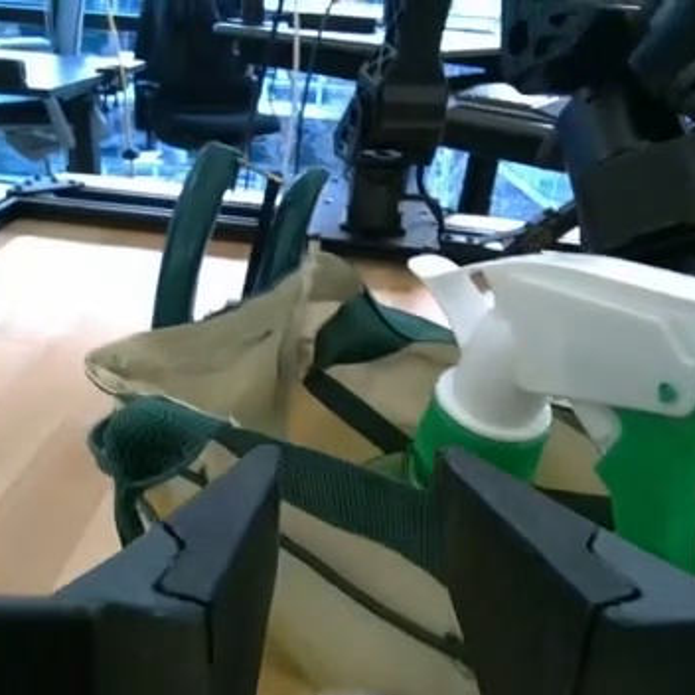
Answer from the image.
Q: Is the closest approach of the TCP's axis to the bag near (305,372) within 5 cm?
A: Yes
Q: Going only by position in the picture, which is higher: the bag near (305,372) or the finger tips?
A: The bag near (305,372)
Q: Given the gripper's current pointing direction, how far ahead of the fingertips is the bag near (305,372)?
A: About 4.5 in
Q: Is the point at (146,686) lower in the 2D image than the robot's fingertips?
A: Yes
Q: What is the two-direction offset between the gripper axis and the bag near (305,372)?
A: Left by 0.3 in, then down by 1.0 in
